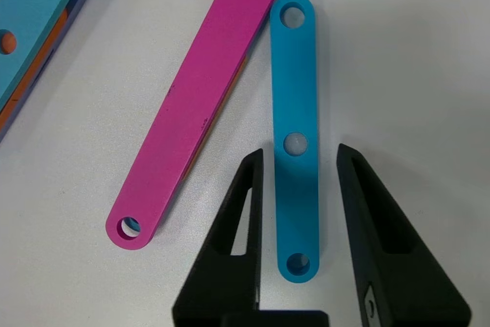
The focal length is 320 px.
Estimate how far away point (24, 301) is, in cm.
14.2
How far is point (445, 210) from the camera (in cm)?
13.9
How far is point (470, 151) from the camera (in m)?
0.138
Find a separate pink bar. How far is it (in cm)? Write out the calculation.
Position in the image: (240, 8)
Edge pixels: (162, 102), (210, 126)
Size in the image = √((210 − 162)² + (126 − 102)²) = 54 px
Real size ≈ 2.0 cm
Depth = focal length × real size / size in the image = 320 × 2.0 / 54 = 11.9 cm
